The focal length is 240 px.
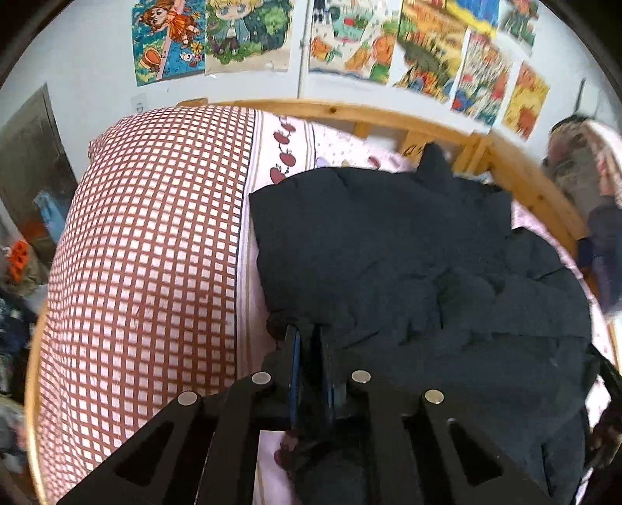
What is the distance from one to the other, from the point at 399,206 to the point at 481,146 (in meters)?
0.81

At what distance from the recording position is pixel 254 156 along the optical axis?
0.678 ft

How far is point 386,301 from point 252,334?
0.299ft

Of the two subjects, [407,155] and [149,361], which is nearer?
[149,361]

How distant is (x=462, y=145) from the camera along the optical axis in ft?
2.20

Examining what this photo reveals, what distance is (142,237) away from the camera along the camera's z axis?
0.14 metres

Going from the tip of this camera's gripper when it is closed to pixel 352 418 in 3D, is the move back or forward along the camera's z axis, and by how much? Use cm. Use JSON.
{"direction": "back", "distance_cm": 6.9}

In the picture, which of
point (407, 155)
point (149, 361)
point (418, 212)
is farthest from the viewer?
point (407, 155)

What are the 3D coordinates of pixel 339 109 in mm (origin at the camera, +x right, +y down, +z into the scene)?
(95, -466, 589)

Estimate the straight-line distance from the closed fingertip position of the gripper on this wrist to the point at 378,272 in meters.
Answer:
0.06

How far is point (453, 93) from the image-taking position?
0.55 m

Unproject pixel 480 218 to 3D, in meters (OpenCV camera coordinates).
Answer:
(0.234, -0.068, 0.257)

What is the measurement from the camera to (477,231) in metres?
0.24

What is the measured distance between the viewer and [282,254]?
6.13 inches

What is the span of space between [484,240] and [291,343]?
27.6cm

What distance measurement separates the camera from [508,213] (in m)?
0.27

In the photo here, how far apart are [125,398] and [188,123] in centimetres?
23.6

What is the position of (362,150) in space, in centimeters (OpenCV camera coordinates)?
(7.1, -15.2, 27.7)

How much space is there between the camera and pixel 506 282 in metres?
0.19

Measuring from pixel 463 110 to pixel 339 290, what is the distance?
0.94m

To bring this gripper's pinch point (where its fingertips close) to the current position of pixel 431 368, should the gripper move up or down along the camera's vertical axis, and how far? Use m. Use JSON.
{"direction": "down", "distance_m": 0.029}

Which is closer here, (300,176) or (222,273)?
(222,273)

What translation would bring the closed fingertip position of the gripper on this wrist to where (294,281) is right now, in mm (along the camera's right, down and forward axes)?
(-8, -27, 15)

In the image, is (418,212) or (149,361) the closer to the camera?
(149,361)

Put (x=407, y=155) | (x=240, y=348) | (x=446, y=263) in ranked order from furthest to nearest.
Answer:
(x=407, y=155), (x=446, y=263), (x=240, y=348)

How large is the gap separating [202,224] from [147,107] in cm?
76.0

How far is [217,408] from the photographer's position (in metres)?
0.06
